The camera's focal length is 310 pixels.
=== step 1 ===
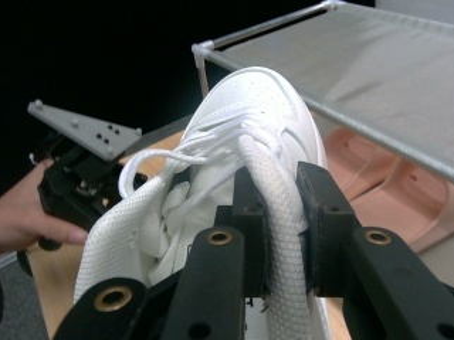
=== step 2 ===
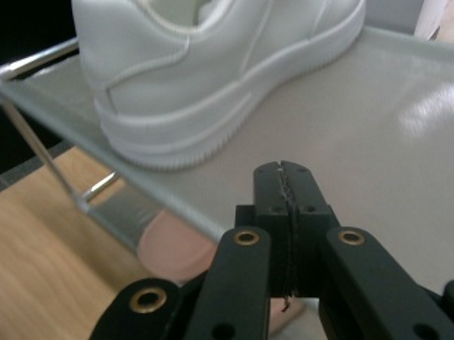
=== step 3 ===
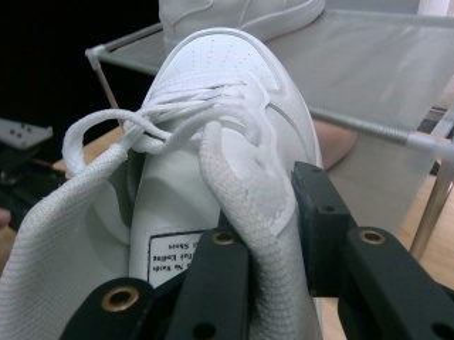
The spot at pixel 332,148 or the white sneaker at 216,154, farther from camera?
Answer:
the spot at pixel 332,148
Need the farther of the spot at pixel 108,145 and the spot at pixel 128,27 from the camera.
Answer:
the spot at pixel 128,27
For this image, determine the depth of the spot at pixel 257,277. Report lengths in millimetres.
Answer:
about 72 millimetres
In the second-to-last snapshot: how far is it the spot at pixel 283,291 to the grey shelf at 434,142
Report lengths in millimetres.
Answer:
about 170 millimetres
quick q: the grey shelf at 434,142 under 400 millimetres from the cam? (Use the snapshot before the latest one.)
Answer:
yes
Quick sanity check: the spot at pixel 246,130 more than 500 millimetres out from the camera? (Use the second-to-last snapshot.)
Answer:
no
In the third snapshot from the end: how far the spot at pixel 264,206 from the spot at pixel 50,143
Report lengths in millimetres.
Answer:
about 253 millimetres
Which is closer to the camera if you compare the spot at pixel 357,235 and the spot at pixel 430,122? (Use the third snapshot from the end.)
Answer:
the spot at pixel 357,235
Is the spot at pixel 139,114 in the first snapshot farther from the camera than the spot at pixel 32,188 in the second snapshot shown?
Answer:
yes
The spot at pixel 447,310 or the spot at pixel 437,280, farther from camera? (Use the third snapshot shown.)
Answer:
the spot at pixel 437,280
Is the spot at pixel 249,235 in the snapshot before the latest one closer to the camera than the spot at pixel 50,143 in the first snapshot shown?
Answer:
yes
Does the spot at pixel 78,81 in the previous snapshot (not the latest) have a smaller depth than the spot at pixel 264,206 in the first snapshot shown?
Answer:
no
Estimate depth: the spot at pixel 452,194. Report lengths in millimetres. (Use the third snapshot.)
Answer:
about 381 millimetres
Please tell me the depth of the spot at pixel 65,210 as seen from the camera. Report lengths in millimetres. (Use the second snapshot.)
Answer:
about 427 millimetres
